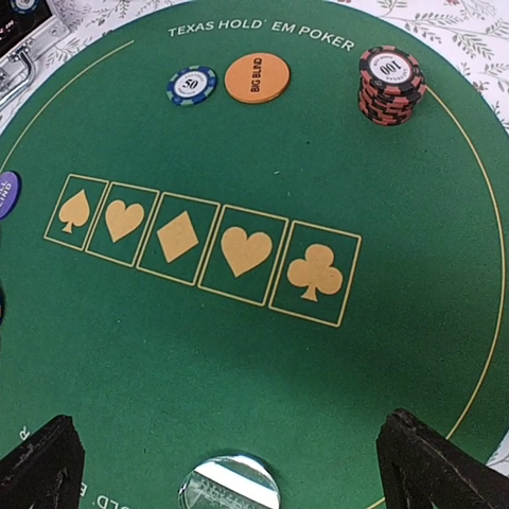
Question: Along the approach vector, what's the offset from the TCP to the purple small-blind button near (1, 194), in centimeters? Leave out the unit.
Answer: 21.5

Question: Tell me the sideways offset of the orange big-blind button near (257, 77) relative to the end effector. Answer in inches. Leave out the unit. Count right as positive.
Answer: 0.9

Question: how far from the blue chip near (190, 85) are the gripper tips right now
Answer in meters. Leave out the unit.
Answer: 0.248

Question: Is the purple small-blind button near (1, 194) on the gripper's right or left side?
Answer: left

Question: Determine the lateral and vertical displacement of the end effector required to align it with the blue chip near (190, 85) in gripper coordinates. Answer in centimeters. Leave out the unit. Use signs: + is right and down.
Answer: (-2.8, -9.4)

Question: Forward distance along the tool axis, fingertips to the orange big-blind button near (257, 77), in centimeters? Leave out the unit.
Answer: 21.6

